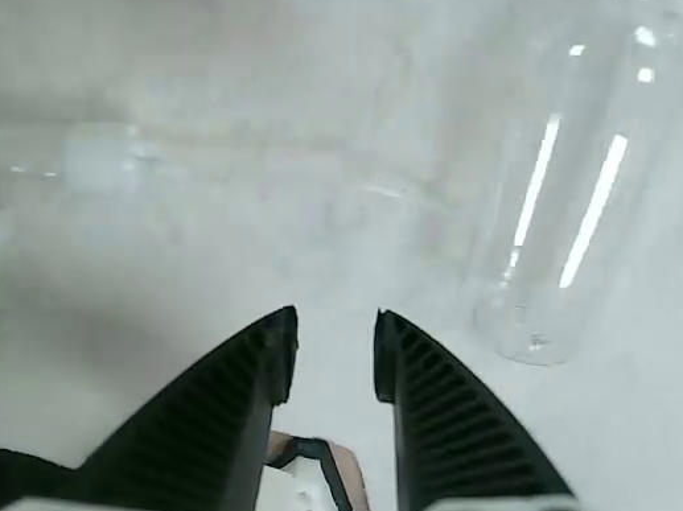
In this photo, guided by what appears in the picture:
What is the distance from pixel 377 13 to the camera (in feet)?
0.556

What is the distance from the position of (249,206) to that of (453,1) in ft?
0.291

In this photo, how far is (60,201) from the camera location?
202mm

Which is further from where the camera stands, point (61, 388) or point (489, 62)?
point (61, 388)

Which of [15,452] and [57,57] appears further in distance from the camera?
[15,452]

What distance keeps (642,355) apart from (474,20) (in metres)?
0.137

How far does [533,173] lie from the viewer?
0.189m

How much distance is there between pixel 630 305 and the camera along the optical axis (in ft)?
0.687

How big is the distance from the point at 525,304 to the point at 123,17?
0.520ft

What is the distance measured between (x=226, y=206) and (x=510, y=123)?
9.5 cm

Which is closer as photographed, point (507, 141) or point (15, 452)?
point (507, 141)

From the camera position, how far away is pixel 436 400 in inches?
4.26

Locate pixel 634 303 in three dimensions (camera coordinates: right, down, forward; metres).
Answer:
(0.103, 0.017, 0.209)

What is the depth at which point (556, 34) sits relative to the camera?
170mm

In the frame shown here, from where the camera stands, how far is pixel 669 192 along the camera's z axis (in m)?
0.190

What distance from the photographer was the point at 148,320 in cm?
22.4

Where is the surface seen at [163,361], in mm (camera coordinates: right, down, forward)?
(-70, 41, 233)

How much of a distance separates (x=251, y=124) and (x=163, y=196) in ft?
0.131

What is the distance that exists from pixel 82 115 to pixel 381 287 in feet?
0.368

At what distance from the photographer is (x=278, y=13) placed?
171 mm

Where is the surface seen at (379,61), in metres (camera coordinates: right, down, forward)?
(0.011, -0.057, 0.176)
